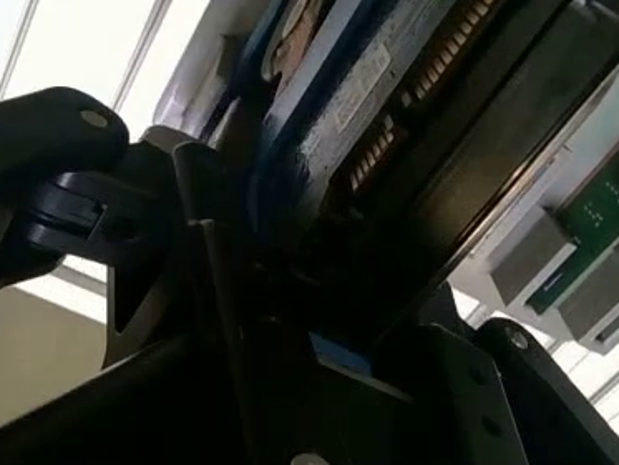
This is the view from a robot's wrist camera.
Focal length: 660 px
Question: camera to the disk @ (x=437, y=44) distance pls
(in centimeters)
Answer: The depth is 9.6 centimeters.

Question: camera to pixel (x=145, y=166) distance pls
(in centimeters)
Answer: That's 11.2 centimeters.

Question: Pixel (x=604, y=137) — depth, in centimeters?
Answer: It's 23.9 centimeters away.

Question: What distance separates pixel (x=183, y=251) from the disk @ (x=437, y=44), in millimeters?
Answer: Around 48 millimeters, point to point.

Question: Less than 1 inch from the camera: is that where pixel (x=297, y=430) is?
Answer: No

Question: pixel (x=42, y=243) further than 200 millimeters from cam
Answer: No

